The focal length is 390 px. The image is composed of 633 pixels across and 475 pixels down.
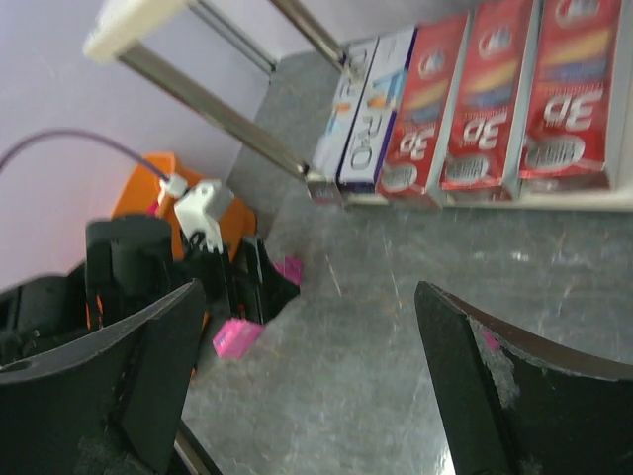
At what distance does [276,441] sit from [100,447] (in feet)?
1.51

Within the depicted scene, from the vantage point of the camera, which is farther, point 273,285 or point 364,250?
point 364,250

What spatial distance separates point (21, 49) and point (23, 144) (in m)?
0.15

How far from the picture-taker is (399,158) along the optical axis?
37.7 centimetres

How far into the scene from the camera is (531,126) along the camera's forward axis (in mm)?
298

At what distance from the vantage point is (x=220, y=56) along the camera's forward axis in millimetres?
815

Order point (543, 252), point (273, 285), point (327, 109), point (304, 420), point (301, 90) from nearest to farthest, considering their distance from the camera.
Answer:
point (543, 252)
point (273, 285)
point (304, 420)
point (327, 109)
point (301, 90)

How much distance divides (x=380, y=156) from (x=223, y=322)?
0.40 meters

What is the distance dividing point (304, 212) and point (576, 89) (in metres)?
0.39

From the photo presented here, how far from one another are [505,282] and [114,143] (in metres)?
0.69

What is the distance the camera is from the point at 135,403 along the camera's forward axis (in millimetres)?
92

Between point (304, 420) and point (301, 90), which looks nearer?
point (304, 420)

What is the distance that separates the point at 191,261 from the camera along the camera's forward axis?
40.8 cm

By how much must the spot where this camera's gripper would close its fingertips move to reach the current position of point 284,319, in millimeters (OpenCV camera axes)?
(-41, 94, 402)

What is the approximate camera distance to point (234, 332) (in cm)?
55.3

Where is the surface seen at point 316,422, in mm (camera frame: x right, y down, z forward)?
(2, 218, 458)

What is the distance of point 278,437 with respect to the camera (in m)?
0.49

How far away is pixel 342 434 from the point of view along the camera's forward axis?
42.9cm

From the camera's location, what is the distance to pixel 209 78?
0.81 metres

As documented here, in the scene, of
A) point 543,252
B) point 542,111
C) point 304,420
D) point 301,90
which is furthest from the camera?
point 301,90

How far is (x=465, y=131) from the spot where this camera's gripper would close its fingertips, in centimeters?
26.0

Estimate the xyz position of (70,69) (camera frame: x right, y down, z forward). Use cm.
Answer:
(-41.7, -28.8, 65.4)

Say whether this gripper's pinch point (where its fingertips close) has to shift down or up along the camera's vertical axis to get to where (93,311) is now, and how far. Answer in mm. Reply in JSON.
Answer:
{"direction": "down", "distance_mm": 42}

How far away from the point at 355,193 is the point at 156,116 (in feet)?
1.71

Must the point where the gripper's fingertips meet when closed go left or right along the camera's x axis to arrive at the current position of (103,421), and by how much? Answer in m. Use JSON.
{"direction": "left", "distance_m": 0.041}

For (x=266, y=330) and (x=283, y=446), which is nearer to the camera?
(x=283, y=446)

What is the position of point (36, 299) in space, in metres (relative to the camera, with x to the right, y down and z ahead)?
(-0.237, 0.052, 0.325)
